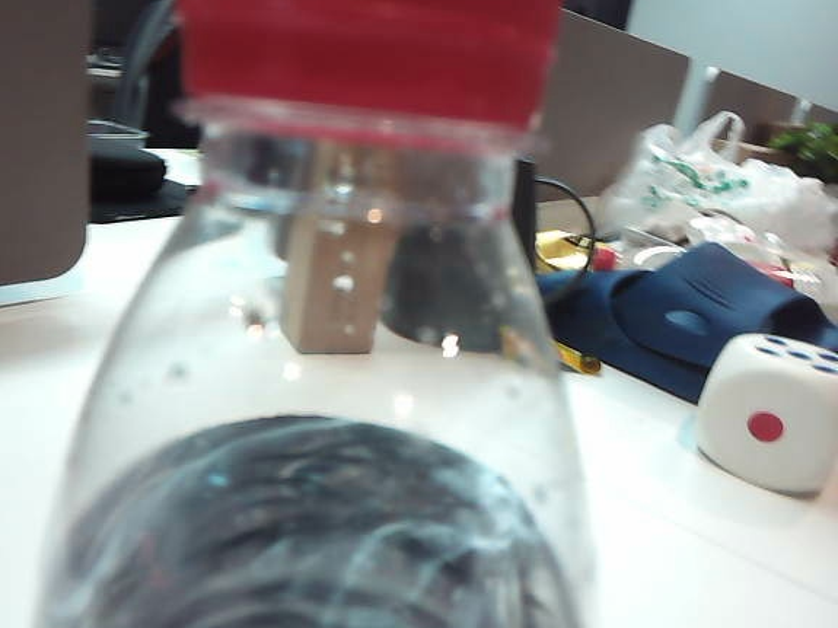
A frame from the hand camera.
Q1. how far sideways is the white die from the tool tip
Round it.
A1. Right by 0.25 metres

Q2. In gripper-forward terms, how far away is the white die from the tips? Round it.
A2. 0.27 metres

